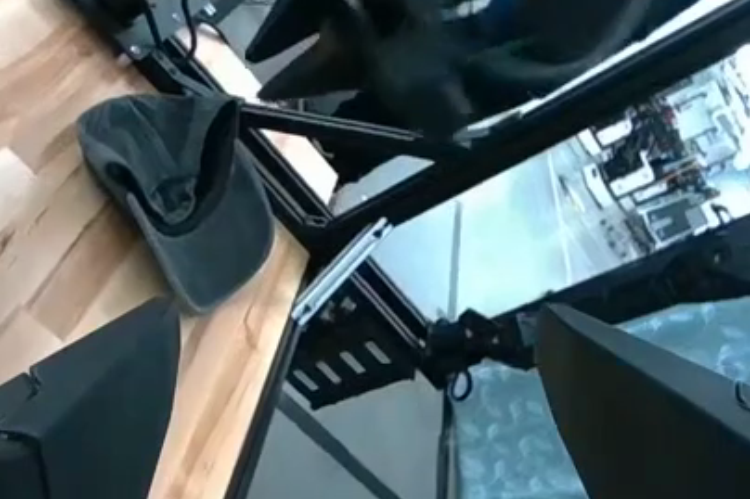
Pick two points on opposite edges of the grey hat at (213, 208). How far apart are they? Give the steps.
Physical size: about 21.7 cm
Endpoints: (135, 95), (257, 272)
Apparent size = sqrt((257 - 135)^2 + (272 - 95)^2) = 215 px
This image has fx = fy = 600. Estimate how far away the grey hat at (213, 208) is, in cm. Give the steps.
Distance from the camera = focal length * physical size / apparent size = 600 * 21.7 / 215 = 60.6 cm
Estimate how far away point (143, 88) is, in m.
0.644
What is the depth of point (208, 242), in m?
0.604
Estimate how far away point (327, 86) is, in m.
0.340
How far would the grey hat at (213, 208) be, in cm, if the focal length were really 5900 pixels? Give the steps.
Distance from the camera = focal length * physical size / apparent size = 5900 * 21.7 / 215 = 595.5 cm
